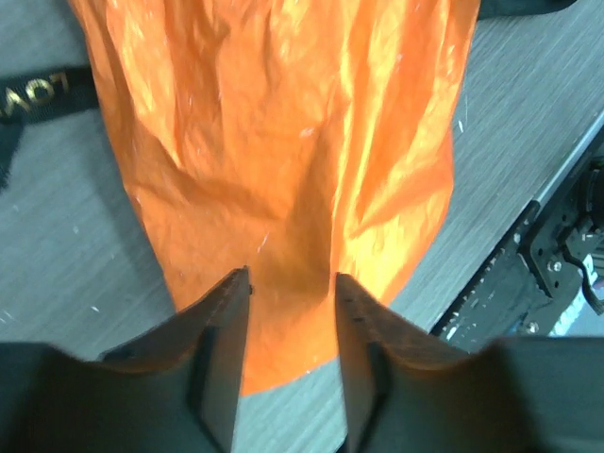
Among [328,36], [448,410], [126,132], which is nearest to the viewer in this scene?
[448,410]

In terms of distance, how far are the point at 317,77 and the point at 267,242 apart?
62 millimetres

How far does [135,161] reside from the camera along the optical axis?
15.3cm

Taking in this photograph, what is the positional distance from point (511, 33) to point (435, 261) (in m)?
0.178

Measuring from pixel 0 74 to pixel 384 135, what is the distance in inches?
5.94

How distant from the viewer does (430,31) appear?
14.2 cm

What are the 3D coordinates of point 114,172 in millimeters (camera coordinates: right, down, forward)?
(-84, -24, 180)

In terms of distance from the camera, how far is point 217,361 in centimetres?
8.8

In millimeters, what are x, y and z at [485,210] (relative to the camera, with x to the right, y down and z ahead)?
(138, -12, 307)

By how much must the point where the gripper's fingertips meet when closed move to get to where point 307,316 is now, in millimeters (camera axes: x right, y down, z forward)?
(7, 17, 11)

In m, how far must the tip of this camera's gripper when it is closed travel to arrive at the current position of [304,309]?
0.018

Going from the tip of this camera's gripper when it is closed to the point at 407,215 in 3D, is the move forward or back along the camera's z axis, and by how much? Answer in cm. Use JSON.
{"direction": "forward", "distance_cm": 2.2}

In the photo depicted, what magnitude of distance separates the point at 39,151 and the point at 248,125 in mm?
94

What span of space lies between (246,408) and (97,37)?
0.631ft

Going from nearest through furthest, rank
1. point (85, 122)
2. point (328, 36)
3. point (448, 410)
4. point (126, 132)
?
point (448, 410) → point (328, 36) → point (126, 132) → point (85, 122)

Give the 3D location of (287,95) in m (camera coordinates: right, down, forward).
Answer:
(-0.005, -0.042, 0.132)

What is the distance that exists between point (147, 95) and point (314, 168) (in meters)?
0.063

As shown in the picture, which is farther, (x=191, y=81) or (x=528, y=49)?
(x=528, y=49)

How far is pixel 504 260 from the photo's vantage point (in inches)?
12.70

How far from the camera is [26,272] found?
168 mm

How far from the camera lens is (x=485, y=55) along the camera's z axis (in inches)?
11.38

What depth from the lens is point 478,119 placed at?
29.2 centimetres

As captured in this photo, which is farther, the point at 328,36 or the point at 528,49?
the point at 528,49

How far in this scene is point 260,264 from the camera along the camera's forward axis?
16.0cm

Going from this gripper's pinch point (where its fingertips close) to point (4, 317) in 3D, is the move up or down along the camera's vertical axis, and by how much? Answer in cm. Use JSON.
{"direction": "down", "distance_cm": 1.9}

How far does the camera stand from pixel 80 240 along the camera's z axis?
177 millimetres
